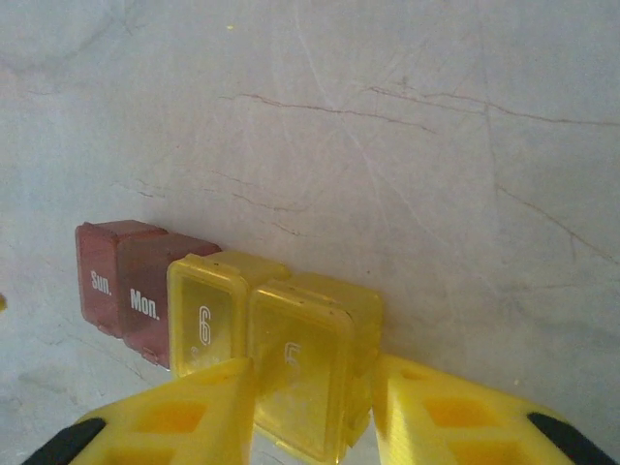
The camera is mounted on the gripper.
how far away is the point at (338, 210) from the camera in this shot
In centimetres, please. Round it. Approximately 11 centimetres.
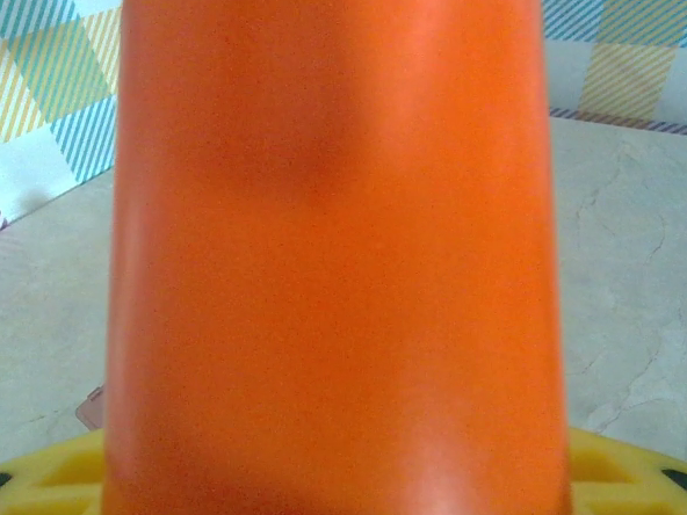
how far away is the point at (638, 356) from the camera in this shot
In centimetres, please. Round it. Approximately 30 centimetres.
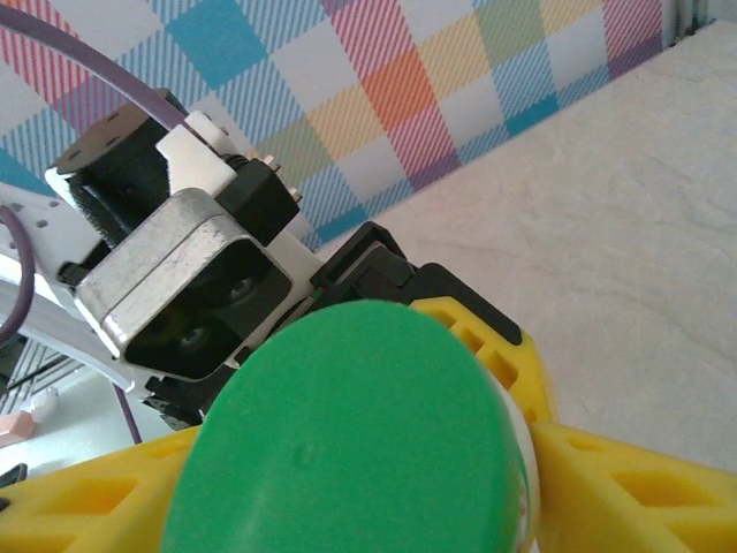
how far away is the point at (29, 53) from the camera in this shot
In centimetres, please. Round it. Approximately 50 centimetres.
